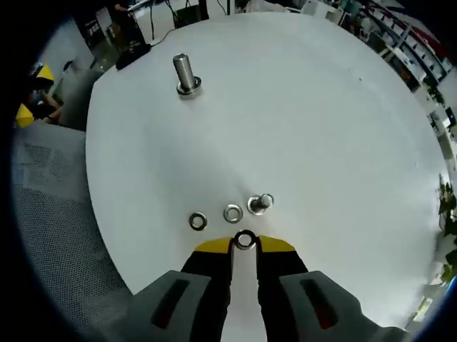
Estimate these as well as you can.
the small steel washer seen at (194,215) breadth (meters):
0.02
